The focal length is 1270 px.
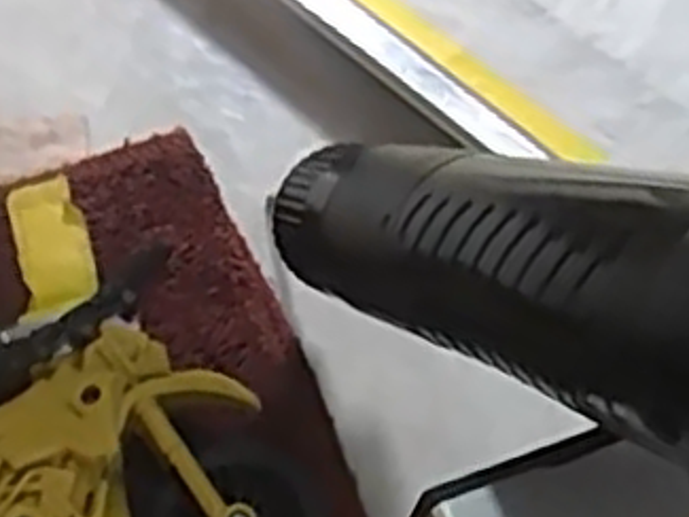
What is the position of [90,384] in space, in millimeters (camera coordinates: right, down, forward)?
(-54, 27, 264)

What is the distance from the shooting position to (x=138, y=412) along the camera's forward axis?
0.871 ft

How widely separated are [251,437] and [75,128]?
0.347 ft

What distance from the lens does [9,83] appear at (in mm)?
334

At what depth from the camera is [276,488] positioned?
273 millimetres

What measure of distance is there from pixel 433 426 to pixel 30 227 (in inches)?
4.22

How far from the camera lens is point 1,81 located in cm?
33.4

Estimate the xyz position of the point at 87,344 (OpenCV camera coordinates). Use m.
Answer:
(-0.056, 0.019, 0.274)

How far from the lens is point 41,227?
30.3cm

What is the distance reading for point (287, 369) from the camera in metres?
0.294

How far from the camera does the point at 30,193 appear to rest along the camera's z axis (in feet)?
1.006

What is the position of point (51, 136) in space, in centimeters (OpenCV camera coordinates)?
(-7.7, -3.2, 32.9)

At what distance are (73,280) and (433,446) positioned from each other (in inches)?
3.65

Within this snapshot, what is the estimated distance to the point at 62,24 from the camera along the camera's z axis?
348mm

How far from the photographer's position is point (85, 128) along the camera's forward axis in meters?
0.332
